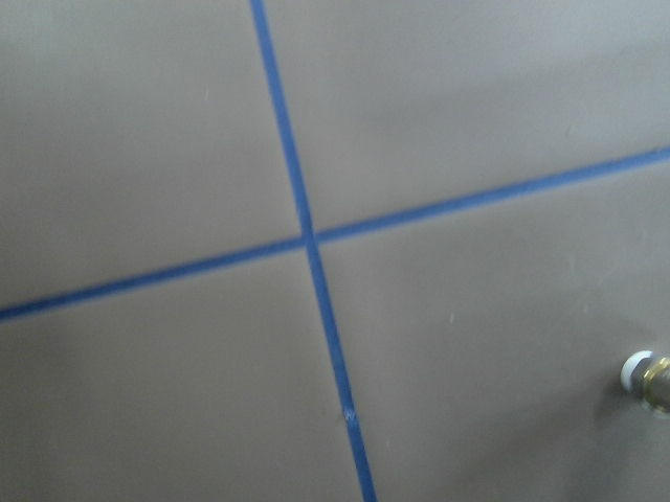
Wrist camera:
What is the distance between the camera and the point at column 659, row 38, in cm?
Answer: 34.9 centimeters
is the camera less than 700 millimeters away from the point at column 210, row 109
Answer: Yes
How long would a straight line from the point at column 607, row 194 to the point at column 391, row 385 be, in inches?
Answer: 8.2 inches
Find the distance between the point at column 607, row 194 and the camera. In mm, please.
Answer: 351 millimeters
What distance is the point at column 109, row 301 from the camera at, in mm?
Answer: 358 millimeters
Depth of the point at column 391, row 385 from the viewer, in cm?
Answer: 35.5 centimeters
